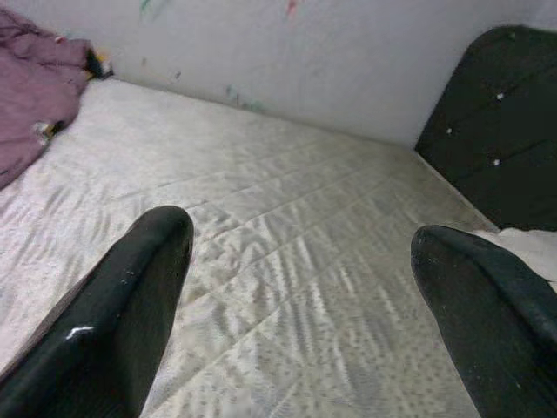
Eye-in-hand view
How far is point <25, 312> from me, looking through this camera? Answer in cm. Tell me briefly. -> It's roughly 45.9 centimeters from the lens.
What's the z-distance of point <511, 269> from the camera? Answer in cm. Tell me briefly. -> Maybe 7.2 centimeters.
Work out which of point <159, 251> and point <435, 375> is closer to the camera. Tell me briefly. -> Point <159, 251> is closer to the camera.
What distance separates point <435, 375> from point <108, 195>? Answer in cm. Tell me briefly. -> Somewhere around 67.6 centimeters.
